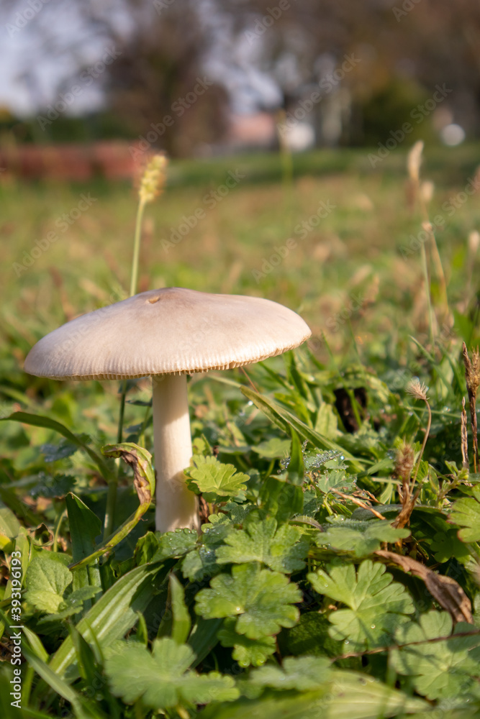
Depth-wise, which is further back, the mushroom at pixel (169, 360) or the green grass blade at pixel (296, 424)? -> green grass blade
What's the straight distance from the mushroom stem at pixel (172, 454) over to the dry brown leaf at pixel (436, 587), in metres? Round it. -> 0.10
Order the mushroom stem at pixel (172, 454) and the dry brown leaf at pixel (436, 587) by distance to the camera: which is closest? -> dry brown leaf
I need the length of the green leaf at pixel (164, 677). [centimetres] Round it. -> 3
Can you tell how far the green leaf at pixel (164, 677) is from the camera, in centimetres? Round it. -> 21
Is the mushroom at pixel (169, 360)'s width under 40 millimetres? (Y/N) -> N
